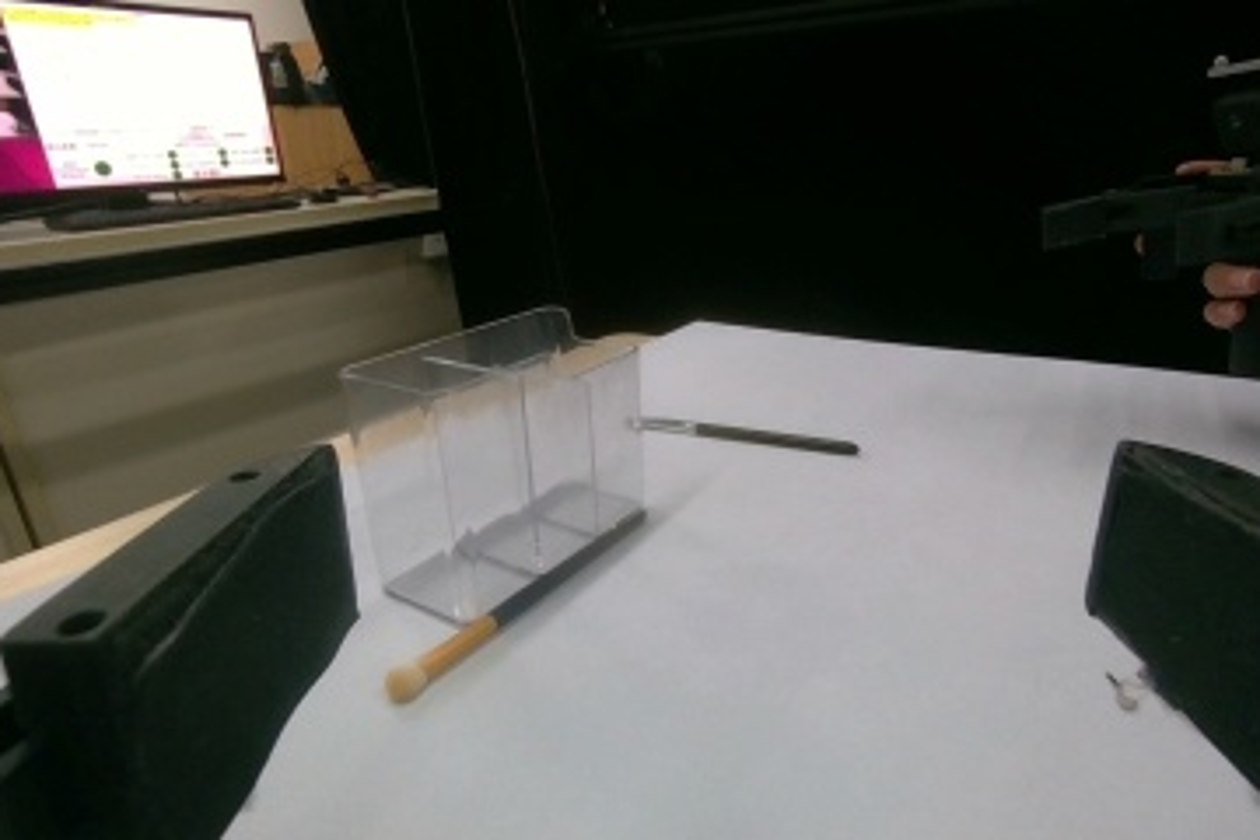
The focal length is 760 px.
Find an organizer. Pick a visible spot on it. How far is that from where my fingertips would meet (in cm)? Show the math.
Where the fingertips would meet: at (709, 470), depth ≈ 11.4 cm
Organizer: at (491, 411), depth ≈ 29.1 cm
Forward = object depth - fingertip depth = 29.1 - 11.4 = 17.7 cm
Right of the fingertips ≈ -6.8 cm
Down from the fingertips ≈ -1.1 cm
Distance = sqrt(forward^2 + right^2 + down^2) = sqrt(17.7^2 + (-6.8)^2 + (-1.1)^2) = 19.0 cm
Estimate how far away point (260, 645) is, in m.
0.068
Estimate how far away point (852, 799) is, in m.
0.218
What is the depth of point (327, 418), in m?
1.720
